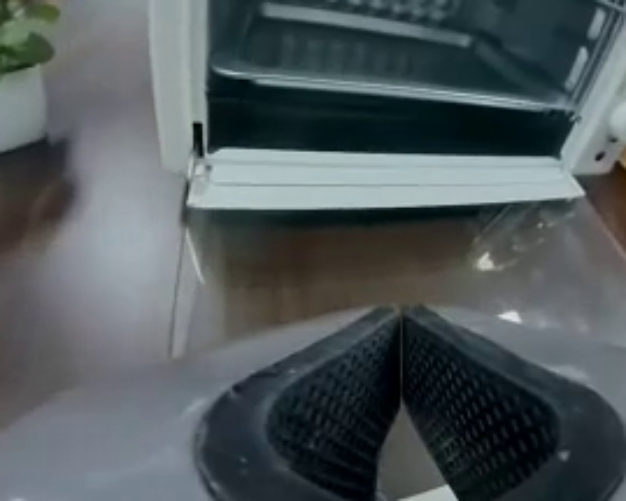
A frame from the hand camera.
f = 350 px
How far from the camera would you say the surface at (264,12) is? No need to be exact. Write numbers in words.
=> Thirty-two centimetres
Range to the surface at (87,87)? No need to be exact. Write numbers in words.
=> Thirty-three centimetres
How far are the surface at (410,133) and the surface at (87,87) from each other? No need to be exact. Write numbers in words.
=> Thirty-four centimetres
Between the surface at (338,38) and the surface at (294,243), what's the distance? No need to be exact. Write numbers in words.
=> Twenty-four centimetres
